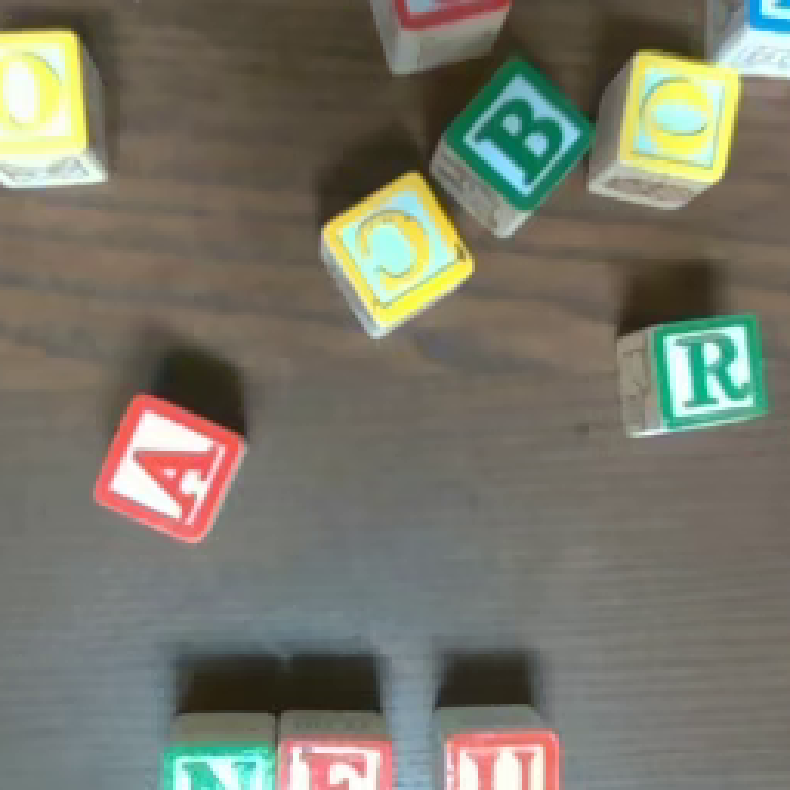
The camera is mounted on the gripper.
Operator: will need to grip the red-lettered cube at pixel (x=177, y=455), how wide is it
Robot: My estimate is 30 mm.
Operator: Give me the range from the camera to the red-lettered cube at pixel (x=177, y=455).
Robot: I'd estimate 254 mm.
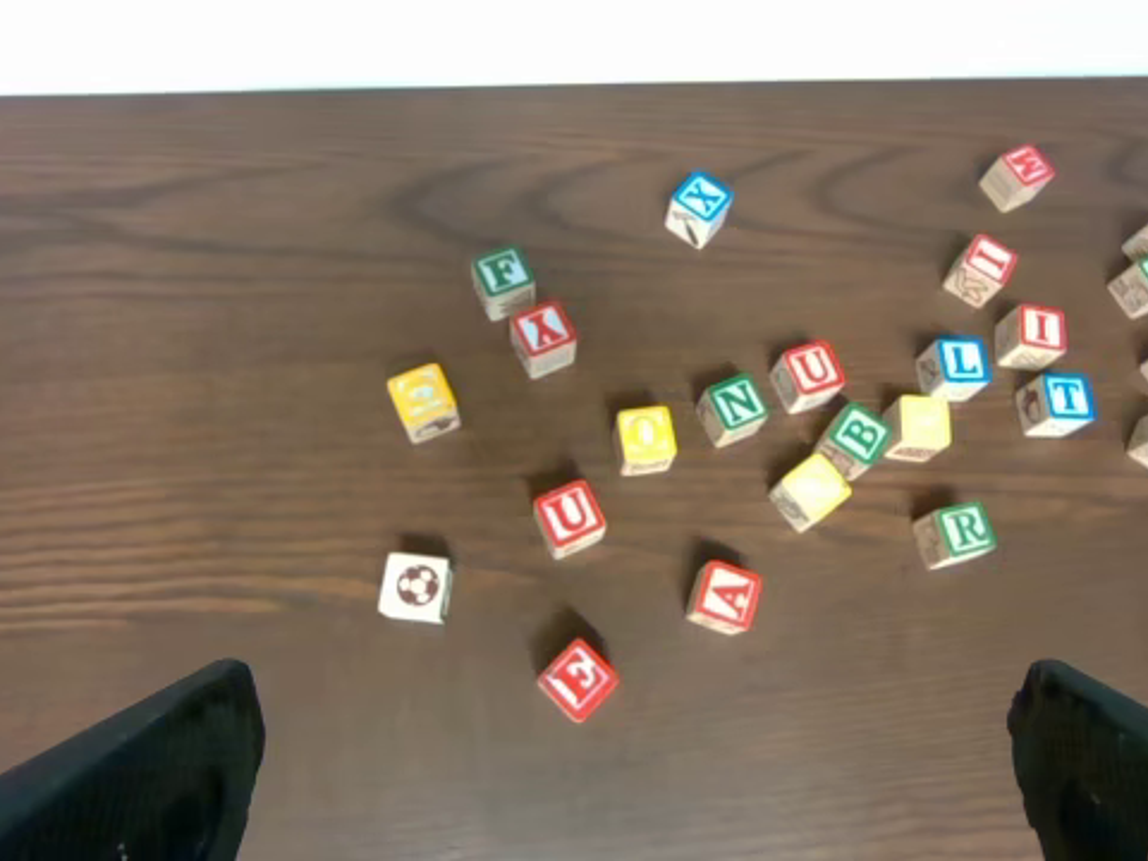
Operator: Give me the range from the camera to the red-lettered cube at pixel (x=579, y=680).
Robot: I'd estimate 387 mm.
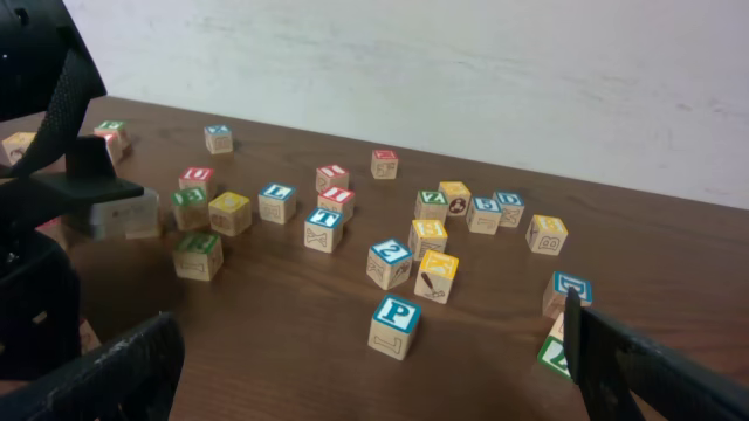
Operator: Give me the range from the camera to the cube at pixel (x=393, y=325).
Robot: I'd estimate 270 mm.
